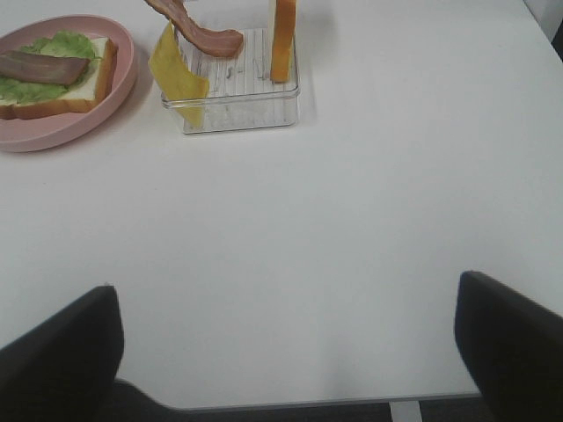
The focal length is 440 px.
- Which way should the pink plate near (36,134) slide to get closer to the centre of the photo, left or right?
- Right
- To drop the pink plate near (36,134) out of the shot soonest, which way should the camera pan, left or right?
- Right
